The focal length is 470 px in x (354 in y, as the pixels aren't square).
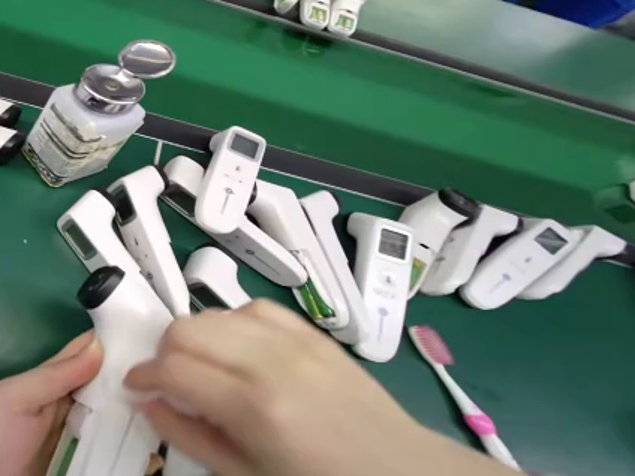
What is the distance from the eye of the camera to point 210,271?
33.8cm

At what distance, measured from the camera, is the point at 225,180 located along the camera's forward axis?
0.36 m

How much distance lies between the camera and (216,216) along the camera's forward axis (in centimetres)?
33.5

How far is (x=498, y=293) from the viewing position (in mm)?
531

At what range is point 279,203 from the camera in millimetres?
409

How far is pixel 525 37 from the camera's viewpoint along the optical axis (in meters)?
1.37

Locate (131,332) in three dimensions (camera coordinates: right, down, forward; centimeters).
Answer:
(-8.0, 6.3, 22.8)

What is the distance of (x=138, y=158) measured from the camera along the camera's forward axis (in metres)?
0.38

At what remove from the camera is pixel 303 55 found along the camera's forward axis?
25.91 inches

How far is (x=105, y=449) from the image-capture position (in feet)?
0.69

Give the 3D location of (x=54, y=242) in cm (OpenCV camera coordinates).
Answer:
(-16.7, 1.2, 30.7)
